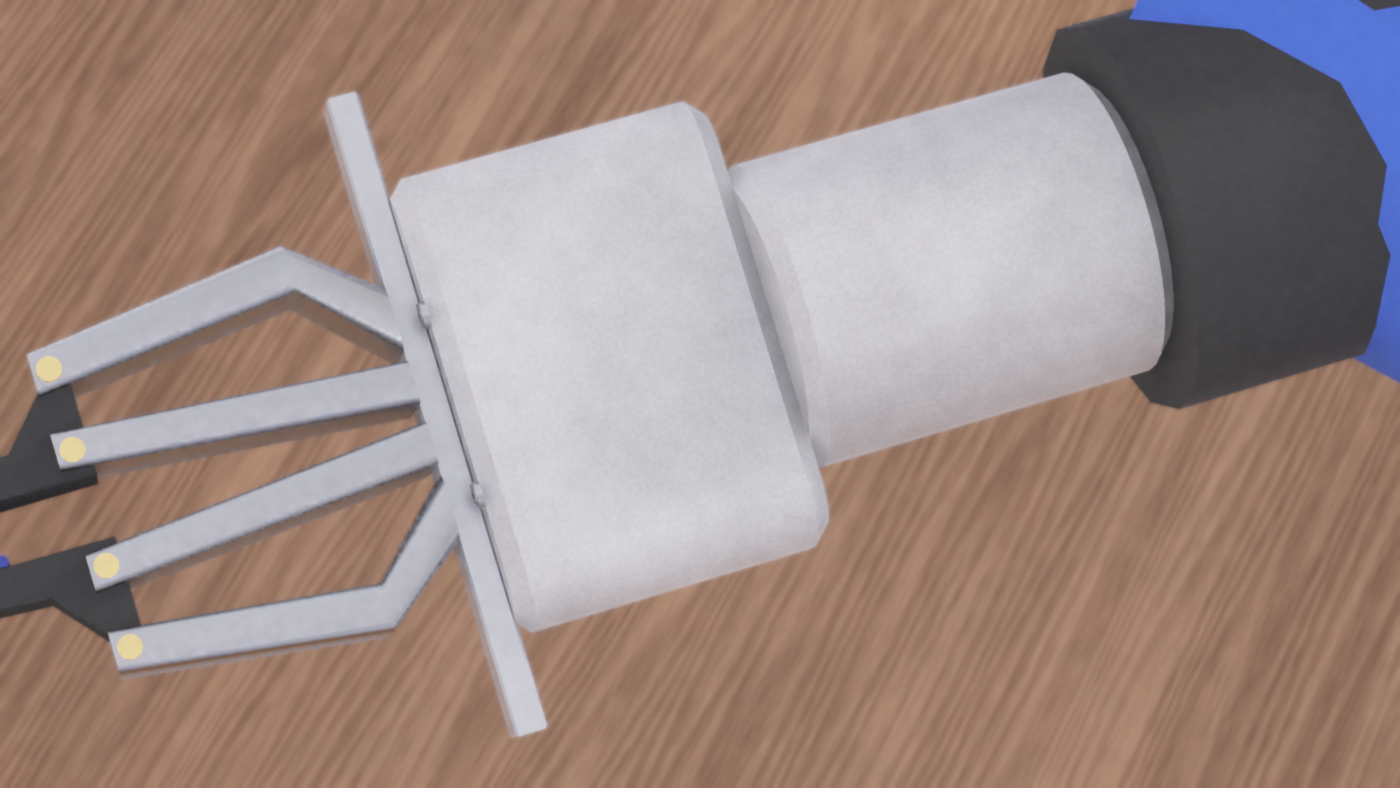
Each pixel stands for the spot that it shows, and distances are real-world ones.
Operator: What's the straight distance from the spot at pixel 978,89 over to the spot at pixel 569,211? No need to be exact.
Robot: 107 cm
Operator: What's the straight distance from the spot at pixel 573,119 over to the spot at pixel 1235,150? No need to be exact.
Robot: 107 cm
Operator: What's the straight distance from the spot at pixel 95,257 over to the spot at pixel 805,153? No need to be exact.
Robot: 105 cm
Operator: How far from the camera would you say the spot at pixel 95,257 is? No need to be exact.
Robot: 170 cm
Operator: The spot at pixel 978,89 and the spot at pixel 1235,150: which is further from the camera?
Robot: the spot at pixel 978,89
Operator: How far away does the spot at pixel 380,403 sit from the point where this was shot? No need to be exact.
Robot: 67 cm
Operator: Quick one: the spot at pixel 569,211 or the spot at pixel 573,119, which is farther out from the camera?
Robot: the spot at pixel 573,119
